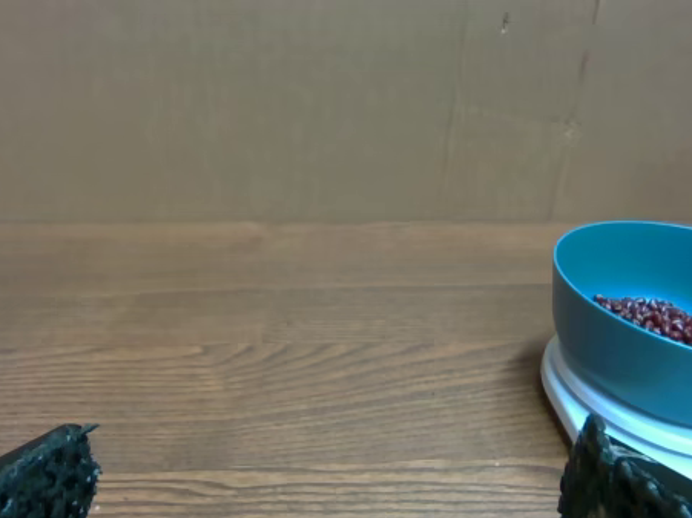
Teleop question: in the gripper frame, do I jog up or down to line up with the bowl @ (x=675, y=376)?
down
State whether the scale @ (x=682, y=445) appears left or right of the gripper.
right
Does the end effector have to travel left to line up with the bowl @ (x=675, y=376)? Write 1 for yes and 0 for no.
0
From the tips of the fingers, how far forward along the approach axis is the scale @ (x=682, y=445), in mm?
136 millimetres
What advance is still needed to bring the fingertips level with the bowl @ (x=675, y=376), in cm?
13.4 centimetres
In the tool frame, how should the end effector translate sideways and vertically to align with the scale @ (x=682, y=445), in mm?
right: 193 millimetres, down: 133 millimetres
